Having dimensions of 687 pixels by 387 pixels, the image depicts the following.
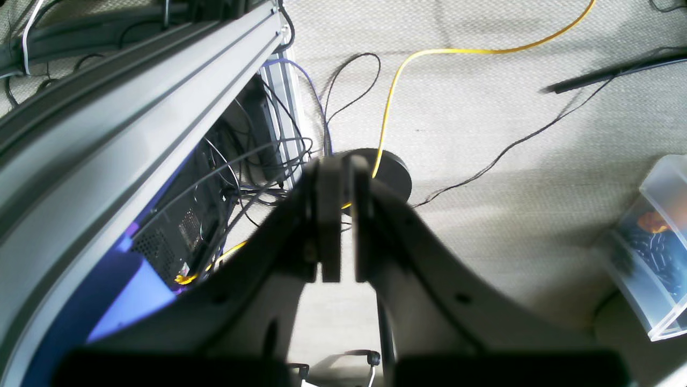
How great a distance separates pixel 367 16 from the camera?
0.519 metres

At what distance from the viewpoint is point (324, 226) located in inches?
3.64

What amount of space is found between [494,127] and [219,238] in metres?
0.654

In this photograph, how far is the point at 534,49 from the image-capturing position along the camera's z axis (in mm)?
543

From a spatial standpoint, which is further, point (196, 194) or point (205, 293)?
point (196, 194)

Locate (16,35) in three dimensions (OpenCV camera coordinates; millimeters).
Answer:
(-631, -307, 553)

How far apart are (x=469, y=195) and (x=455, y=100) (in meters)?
0.276

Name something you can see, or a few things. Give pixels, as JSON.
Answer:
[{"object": "yellow cable", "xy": [445, 51]}]

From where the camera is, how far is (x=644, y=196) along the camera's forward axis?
738 mm

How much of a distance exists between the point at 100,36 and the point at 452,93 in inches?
26.32

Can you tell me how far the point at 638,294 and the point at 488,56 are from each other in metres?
0.703

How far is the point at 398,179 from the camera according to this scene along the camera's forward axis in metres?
0.717

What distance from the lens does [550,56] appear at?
551 mm

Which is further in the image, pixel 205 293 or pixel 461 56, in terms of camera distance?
pixel 461 56

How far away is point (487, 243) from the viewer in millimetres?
894

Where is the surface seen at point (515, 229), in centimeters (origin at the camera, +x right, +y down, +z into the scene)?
(50.1, 10.2, 85.3)

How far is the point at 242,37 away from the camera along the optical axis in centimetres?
36.5
